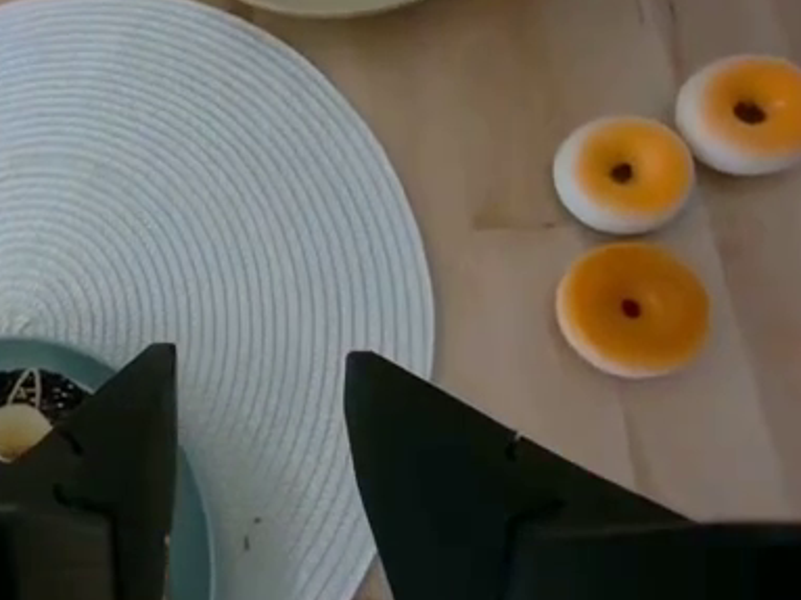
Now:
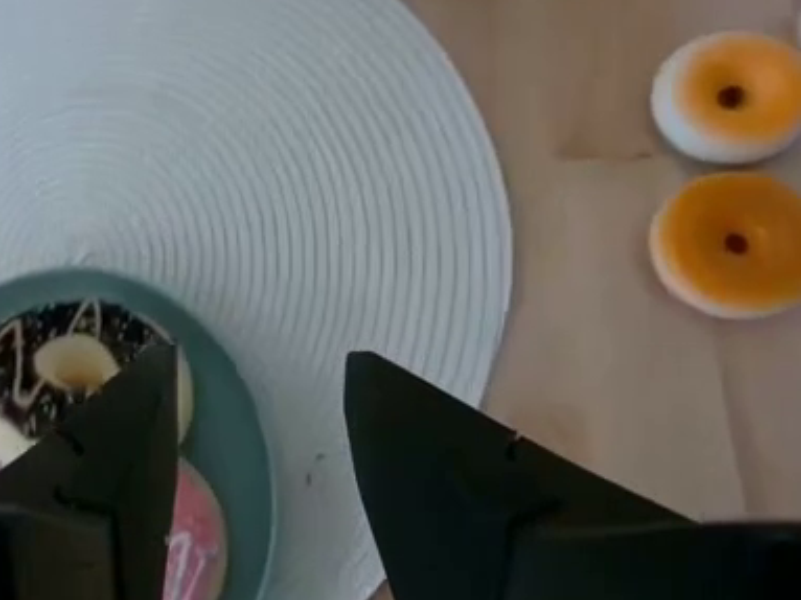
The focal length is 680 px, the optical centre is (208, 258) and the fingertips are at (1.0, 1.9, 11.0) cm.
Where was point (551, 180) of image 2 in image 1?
[467, 248]
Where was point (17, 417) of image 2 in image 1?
out of view
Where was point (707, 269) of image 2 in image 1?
[606, 331]
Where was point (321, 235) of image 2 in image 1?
[255, 299]
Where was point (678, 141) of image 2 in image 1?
[578, 212]
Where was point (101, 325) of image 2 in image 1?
[41, 394]
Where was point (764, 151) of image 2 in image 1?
[652, 223]
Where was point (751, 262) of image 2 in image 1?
[644, 325]
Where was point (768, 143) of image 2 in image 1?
[655, 215]
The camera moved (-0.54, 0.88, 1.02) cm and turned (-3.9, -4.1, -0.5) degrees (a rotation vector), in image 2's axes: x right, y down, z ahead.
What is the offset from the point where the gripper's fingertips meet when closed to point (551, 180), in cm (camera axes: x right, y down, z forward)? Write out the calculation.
In image 1: (467, 248)
Lens distortion: small
With the camera's turn undone = (467, 248) rotated by (3.9, 4.1, 0.5) degrees = (526, 203)
Disparity in x = 526 − 551 = -25 px
Pixels from centre = 526 − 208 = 318 px
Depth = (focal length × move right − pixels from centre × move ahead) / disparity = (680 × (-0.54) − 318 × 1.02) / (-25) = (-367.2 − 324.36) / (-25) = -691.56 / (-25) = 27.7 cm
Right of the camera = (x − centre x) × depth / focal length = (551 − 208) × 27.7 / 680 = 14.0 cm
Down from the camera = (y − centre y) × depth / focal length = (180 − 258) × 27.7 / 680 = -3.2 cm
From the fingertips = (right, down, depth) − fingertips = (14.0, -3.2, 27.7) − (1.0, 1.9, 11.0) = (13.0, -5.1, 16.7) cm
Between the fingers? no
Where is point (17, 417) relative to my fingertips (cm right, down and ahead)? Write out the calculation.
In image 1: out of view, so can't triangulate
Depth ≈ 22.9 cm
Right of the camera = (x − centre x) × depth / focal length = (17 − 208) × 22.9 / 680 = -6.4 cm
Down from the camera = (y − centre y) × depth / focal length = (417 − 258) × 22.9 / 680 = 5.4 cm
From the fingertips = (right, down, depth) − fingertips = (-6.4, 5.4, 22.9) − (1.0, 1.9, 11.0) = (-7.4, 3.5, 11.9) cm
Between the fingers? no
